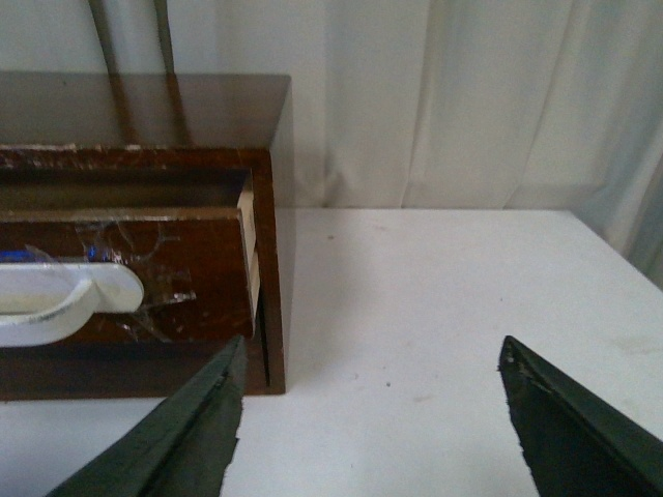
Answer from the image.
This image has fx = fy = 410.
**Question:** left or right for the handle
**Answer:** left

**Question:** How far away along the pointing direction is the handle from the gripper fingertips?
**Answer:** 9.0 cm

